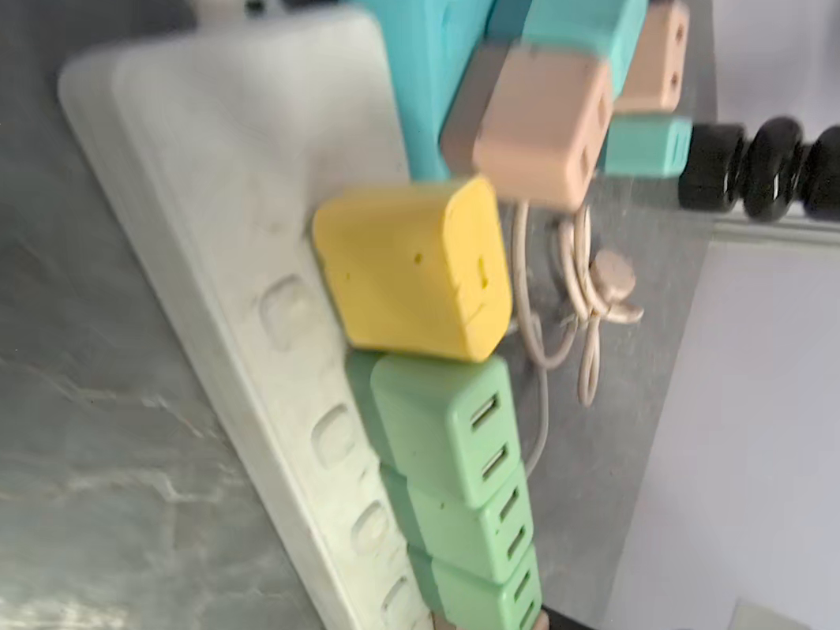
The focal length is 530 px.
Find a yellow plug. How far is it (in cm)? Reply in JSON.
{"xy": [409, 244], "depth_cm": 12.7}
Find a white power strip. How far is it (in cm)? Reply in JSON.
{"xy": [230, 122], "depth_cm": 11.8}
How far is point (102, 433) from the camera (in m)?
0.136
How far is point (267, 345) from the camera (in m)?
0.139
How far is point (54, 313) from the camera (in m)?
0.122
